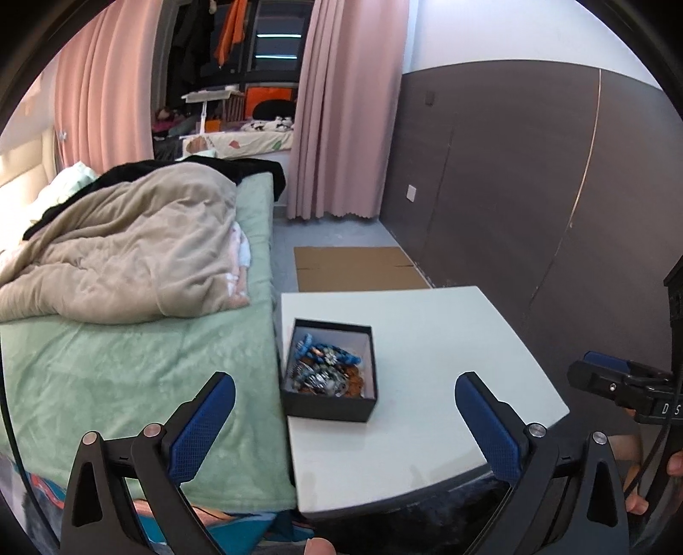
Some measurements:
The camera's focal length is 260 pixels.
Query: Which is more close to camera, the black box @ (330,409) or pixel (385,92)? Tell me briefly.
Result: Looks like the black box @ (330,409).
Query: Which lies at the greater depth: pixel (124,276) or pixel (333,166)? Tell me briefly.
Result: Pixel (333,166) sits farther back.
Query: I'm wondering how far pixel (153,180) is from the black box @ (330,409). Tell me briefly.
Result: It comes to 28.2 inches.
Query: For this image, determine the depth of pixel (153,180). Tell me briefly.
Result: Looks like 20.8 inches.
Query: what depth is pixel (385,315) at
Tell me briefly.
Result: Maybe 18.2 inches.
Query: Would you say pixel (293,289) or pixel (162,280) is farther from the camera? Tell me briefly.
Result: The farther one is pixel (293,289).
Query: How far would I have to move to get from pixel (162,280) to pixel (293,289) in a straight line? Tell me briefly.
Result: It's about 34.0 inches.
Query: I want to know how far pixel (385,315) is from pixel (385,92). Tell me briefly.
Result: Roughly 62.4 inches in a straight line.
